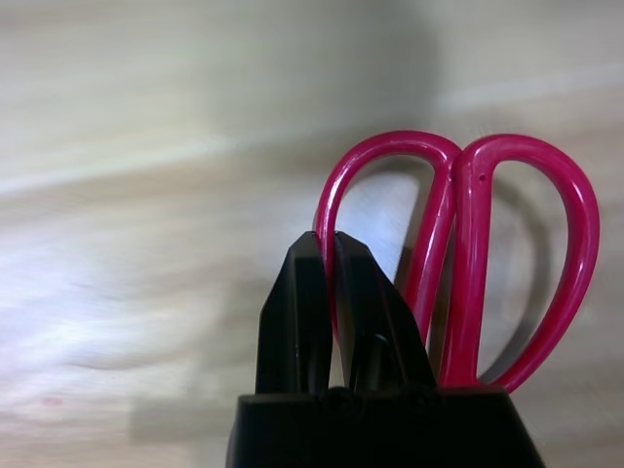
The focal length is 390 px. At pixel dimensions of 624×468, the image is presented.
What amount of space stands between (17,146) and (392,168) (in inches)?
6.36

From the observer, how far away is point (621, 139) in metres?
0.146

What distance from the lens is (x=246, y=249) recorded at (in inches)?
5.91

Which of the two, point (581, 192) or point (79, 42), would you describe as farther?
point (79, 42)

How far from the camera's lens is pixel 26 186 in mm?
163

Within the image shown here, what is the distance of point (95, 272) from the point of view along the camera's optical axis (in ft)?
0.512

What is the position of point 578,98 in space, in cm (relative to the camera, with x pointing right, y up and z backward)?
(10.5, 5.4, -15.0)

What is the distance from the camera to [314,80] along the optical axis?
158mm

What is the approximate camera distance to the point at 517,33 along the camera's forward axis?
0.512 feet

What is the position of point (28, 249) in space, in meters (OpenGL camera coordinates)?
(-0.118, -0.005, -0.160)

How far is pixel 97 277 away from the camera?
0.156m

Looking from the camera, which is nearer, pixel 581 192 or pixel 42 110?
pixel 581 192

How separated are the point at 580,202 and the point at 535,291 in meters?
0.043

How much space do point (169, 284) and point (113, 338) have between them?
0.102 feet

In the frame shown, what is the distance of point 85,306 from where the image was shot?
15.5cm

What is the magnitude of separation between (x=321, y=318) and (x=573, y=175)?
96 mm

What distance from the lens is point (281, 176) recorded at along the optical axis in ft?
0.502

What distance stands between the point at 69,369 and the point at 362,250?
0.126 m

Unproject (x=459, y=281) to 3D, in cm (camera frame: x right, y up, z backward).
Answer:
(4.8, -1.5, -12.6)

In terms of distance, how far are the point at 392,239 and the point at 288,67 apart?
8.3 centimetres
